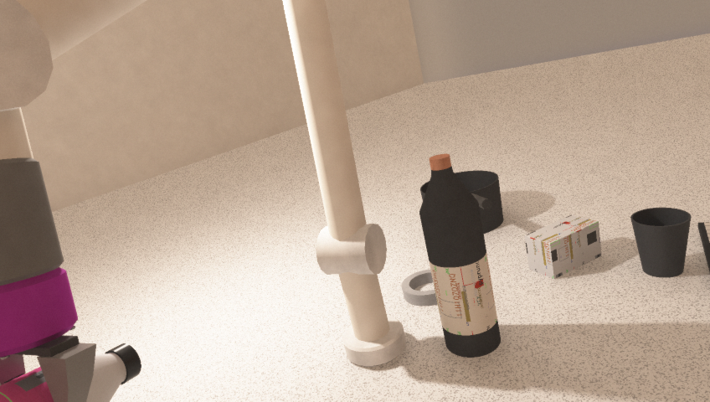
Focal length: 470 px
(1) Estimate how far from the lens the box at pixel (563, 245) is.
1. 885 millimetres 2. 451 millimetres
Solution: 1. 885 millimetres
(2) Estimate how far from the lens the cup at pixel (661, 240) is.
1. 787 millimetres 2. 481 millimetres 3. 294 millimetres
Solution: 1. 787 millimetres
(3) Estimate how far from the lens the bottle at pixel (459, 263) is.
1. 436 millimetres 2. 685 millimetres
Solution: 2. 685 millimetres
(4) Estimate how far from the lens point (21, 210) is.
1. 306 millimetres 2. 584 millimetres
Solution: 1. 306 millimetres
(5) Estimate how far from the lens point (610, 253) is.
1. 935 millimetres 2. 535 millimetres
Solution: 1. 935 millimetres
(6) Estimate how far from the lens point (594, 135) is.
1. 3178 millimetres 2. 1025 millimetres 3. 5594 millimetres 4. 1805 millimetres
Solution: 4. 1805 millimetres
(7) distance camera point (355, 317)
1. 768 millimetres 2. 525 millimetres 3. 1124 millimetres 4. 358 millimetres
Solution: 1. 768 millimetres
